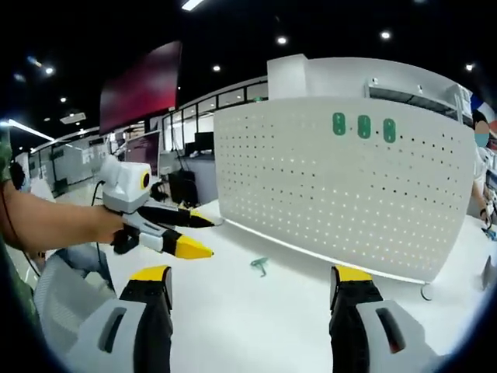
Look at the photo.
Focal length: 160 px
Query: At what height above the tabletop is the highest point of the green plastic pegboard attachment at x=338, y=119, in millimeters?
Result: 333 mm
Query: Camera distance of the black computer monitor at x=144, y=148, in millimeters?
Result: 697 mm
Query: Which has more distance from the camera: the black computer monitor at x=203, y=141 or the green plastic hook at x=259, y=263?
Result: the black computer monitor
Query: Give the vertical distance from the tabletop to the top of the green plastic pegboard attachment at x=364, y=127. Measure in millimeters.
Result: 333 mm
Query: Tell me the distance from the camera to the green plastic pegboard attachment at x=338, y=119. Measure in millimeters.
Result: 261 mm
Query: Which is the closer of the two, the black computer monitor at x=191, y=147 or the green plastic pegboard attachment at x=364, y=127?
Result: the green plastic pegboard attachment
